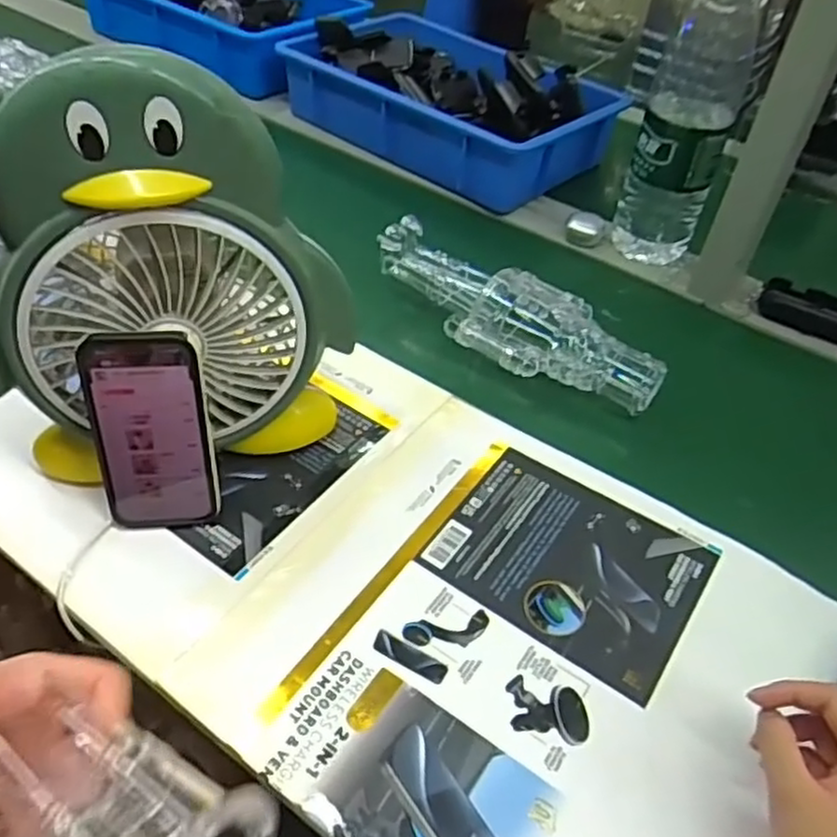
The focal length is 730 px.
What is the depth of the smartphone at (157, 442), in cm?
50.2
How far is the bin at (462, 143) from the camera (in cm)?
98.7
